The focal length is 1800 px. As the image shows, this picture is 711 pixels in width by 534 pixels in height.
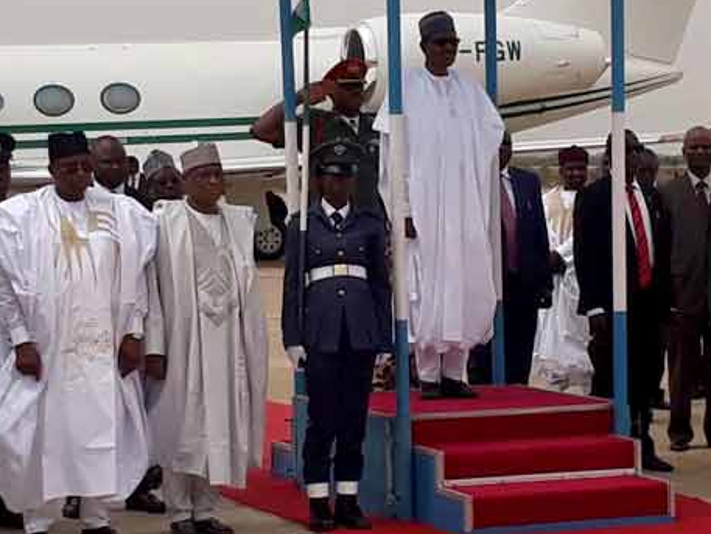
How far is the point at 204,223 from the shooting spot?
311 inches

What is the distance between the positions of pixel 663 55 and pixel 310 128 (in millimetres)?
22252

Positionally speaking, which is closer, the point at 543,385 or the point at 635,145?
the point at 635,145

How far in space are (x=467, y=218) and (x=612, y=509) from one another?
1.59m

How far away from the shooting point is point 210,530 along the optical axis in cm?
795

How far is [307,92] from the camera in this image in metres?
8.29

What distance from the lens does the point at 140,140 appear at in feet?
86.6

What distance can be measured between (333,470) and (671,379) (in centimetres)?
311

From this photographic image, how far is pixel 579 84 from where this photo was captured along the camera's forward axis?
2735 centimetres

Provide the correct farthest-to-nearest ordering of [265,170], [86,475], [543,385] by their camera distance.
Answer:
[265,170], [543,385], [86,475]

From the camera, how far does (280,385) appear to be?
13895 mm

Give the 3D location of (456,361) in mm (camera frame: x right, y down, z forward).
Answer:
(498, 468, 8849)

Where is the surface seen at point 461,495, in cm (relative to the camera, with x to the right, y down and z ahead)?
(45, 98, 766)

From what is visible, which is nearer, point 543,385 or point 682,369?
point 682,369

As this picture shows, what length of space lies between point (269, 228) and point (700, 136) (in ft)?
60.5

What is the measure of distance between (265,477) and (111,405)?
237 centimetres

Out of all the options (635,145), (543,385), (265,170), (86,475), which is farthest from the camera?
(265,170)

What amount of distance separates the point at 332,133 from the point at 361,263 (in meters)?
0.89

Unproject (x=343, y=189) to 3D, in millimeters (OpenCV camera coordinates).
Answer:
(-54, -338, 7813)

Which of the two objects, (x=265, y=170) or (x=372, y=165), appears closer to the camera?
(x=372, y=165)

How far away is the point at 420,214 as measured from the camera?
851 cm

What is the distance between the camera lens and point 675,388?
10.3 metres

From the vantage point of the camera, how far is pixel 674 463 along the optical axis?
9.90 m
